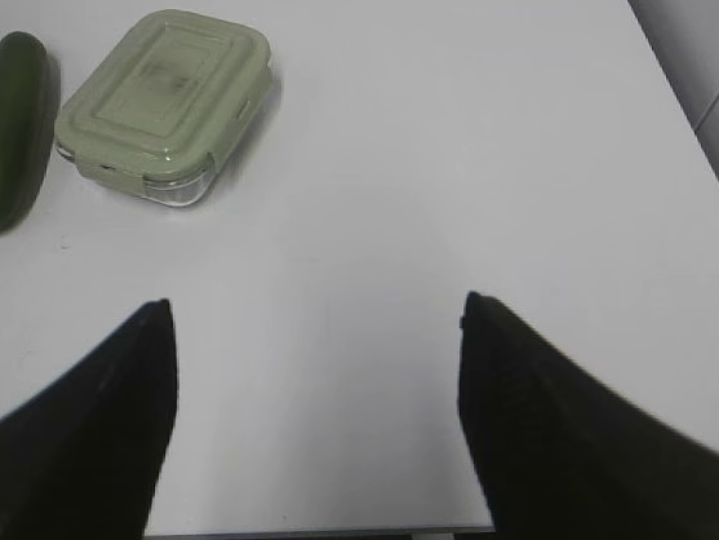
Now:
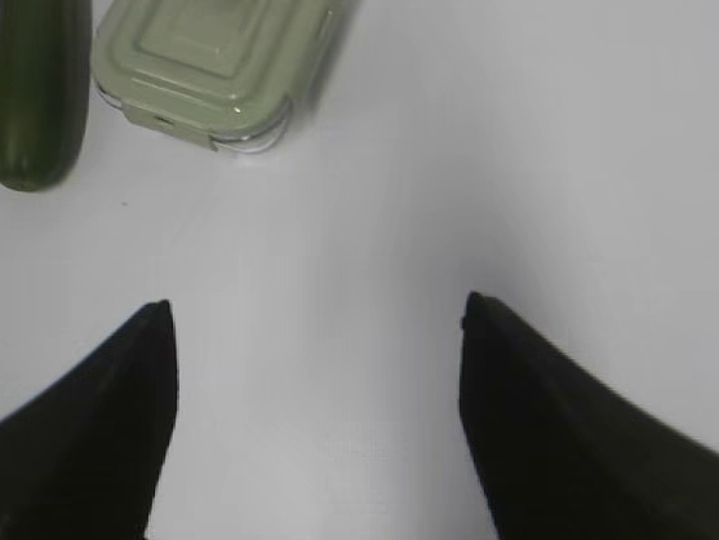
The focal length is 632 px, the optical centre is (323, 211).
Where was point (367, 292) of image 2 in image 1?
[269, 319]
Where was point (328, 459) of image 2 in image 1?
[225, 458]
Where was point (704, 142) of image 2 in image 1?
[538, 212]
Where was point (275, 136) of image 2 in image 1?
[201, 190]
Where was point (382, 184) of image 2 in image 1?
[287, 236]
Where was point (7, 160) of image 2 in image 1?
out of view
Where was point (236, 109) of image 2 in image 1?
[168, 158]
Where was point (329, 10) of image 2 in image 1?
[248, 100]
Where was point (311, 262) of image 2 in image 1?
[223, 296]
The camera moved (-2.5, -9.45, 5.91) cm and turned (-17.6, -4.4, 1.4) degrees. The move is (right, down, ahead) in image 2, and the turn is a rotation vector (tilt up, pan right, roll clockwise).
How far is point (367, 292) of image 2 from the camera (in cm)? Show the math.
In image 1: (269, 319)
Lens distortion: small
Without the rotation = (269, 319) rotated by (17.6, 4.4, -1.4) degrees = (318, 124)
Parallax in y = 124 − 292 = -168 px
Pixels from centre = 124 − 211 = -87 px
Depth = (focal length × move down − pixels from centre × move ahead) / parallax = (632 × (-9.45) − (-87) × 5.91) / (-168) = (-5972.4 − (-514.17)) / (-168) = -5458.23 / (-168) = 32.5 cm
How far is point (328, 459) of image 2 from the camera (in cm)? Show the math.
In image 1: (225, 458)
Lens distortion: small
Without the rotation = (225, 458) rotated by (17.6, 4.4, -1.4) degrees = (283, 253)
Parallax in y = 253 − 459 = -206 px
Pixels from centre = 253 − 211 = 42 px
Depth = (focal length × move down − pixels from centre × move ahead) / parallax = (632 × (-9.45) − 42 × 5.91) / (-206) = (-5972.4 − 248.22) / (-206) = -6220.62 / (-206) = 30.2 cm
